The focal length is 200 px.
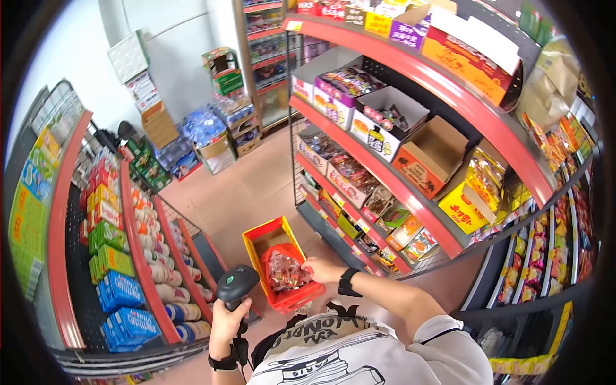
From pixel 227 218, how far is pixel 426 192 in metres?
1.36

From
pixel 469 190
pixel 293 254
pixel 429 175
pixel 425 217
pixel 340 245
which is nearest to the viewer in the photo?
pixel 469 190

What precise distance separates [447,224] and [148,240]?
3.121 ft

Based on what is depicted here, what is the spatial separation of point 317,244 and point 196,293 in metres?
0.93

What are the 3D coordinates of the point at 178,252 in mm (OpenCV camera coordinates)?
(-533, 255, 671)

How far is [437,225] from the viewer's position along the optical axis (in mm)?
415

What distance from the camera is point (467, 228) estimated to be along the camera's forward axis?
0.36 metres

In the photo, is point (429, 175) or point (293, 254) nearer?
point (429, 175)

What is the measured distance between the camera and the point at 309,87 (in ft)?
1.85

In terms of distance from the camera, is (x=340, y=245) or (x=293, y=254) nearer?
(x=293, y=254)

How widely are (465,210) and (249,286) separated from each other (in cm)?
50.9

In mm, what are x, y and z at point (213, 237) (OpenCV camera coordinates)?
(-708, 352, 1374)

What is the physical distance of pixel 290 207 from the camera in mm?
1493

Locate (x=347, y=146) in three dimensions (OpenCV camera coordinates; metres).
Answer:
(0.127, -0.137, 0.584)

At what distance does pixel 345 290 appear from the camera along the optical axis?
0.43 metres

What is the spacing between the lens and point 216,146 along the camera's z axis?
1514mm

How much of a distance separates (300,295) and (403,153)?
60.7 centimetres

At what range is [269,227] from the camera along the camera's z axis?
85.1 centimetres

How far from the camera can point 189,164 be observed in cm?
161.7

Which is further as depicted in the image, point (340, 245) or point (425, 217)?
point (340, 245)

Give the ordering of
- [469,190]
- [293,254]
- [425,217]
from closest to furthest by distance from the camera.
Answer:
[469,190] → [425,217] → [293,254]

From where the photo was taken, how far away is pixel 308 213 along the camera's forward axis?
1.37m

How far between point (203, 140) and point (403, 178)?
1460 mm
